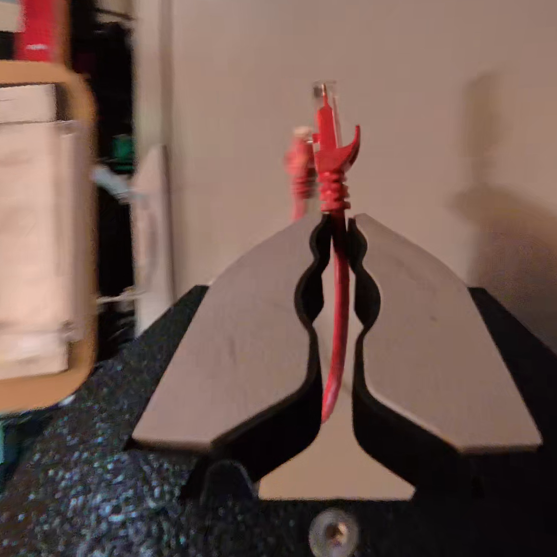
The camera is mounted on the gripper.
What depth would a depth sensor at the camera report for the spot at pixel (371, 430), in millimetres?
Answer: About 72 millimetres.
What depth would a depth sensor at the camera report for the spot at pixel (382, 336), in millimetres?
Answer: About 80 millimetres.
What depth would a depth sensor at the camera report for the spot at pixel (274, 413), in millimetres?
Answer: About 69 millimetres.
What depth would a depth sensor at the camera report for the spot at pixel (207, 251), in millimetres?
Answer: About 399 millimetres.
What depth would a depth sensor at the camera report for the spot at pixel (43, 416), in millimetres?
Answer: About 2727 millimetres.
